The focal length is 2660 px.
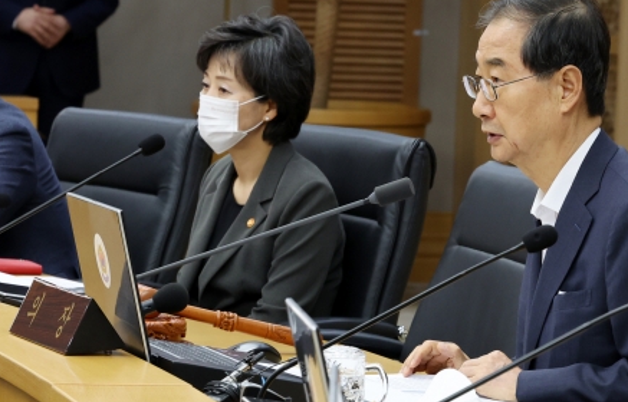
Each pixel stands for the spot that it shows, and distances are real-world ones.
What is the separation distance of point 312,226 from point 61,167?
154cm

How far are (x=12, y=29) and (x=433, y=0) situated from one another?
84.0 inches

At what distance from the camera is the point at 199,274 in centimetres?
544

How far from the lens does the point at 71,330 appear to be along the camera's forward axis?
3.37 m

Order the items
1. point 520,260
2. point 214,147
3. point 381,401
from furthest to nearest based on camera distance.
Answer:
point 214,147, point 520,260, point 381,401

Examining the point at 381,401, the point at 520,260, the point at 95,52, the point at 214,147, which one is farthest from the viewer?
the point at 95,52

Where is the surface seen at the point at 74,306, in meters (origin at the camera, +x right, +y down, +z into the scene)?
(-0.31, 0.14, 3.43)

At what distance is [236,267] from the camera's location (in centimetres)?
528

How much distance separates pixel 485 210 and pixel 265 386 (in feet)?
6.34

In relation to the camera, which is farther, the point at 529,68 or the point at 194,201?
the point at 194,201

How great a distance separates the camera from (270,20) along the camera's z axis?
550 centimetres

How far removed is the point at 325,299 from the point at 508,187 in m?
0.62

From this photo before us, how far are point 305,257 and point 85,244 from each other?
5.09 ft

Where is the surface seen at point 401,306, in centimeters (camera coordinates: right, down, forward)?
(10, 13, 316)

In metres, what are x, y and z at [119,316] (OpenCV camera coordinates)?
(-0.25, 0.15, 3.43)

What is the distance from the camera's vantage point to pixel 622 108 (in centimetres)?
879

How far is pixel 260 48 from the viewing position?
544 cm

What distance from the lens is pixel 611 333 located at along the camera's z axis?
11.6ft

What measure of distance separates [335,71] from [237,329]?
6.98 metres

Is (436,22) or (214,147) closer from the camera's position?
(214,147)

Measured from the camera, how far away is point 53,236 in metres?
6.14

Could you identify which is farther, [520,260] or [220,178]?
[220,178]

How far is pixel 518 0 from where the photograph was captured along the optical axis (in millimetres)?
3824
